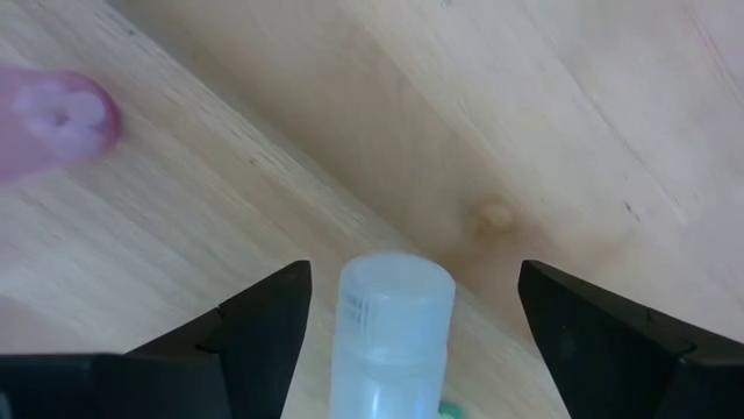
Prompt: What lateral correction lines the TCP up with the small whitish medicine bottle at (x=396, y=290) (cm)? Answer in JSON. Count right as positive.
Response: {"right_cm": -0.5}

